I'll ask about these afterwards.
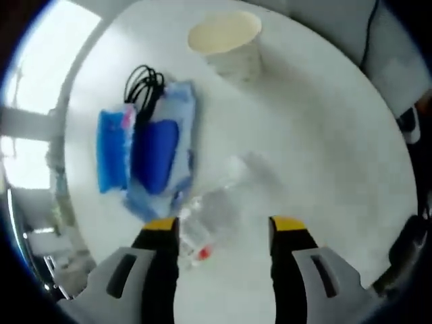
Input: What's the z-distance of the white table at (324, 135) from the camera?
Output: 13.1 centimeters.
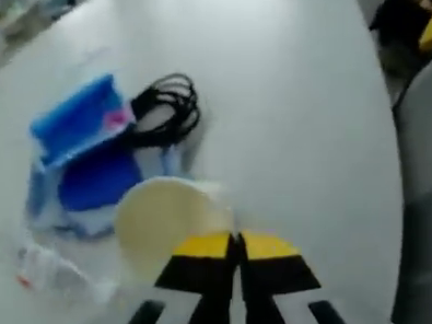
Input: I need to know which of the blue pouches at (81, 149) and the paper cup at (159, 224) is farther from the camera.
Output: The blue pouches.
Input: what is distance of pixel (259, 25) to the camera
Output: 40.2 centimeters.
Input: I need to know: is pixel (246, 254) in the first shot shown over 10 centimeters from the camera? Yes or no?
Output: Yes.
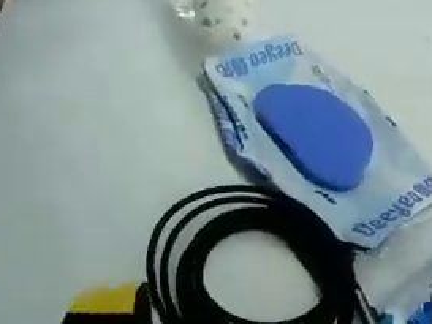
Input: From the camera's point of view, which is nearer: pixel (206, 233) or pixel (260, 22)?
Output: Pixel (206, 233).
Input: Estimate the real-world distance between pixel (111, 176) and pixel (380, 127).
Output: 21.2 centimeters.
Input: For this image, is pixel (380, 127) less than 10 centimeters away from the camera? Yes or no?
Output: No.
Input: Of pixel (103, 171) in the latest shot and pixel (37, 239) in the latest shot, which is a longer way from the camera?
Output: Pixel (103, 171) in the latest shot.
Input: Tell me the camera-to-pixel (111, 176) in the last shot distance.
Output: 23.4 centimeters.
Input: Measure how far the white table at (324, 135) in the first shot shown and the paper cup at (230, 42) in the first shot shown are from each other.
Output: 13.6 centimeters.
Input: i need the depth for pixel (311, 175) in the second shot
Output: 22.1 centimeters.
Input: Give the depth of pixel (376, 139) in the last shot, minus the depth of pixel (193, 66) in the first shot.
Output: 5.1 centimeters.
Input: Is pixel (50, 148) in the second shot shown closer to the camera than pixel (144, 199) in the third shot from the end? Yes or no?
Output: No.
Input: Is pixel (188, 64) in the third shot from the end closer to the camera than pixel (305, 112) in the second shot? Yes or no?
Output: Yes.
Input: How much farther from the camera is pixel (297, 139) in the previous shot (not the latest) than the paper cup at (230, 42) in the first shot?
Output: 16.0 centimeters.
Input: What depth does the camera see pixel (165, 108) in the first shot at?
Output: 18.9 centimeters.
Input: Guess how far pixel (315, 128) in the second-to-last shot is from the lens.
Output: 25.1 centimeters.
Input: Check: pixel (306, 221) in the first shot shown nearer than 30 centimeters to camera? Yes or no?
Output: Yes.
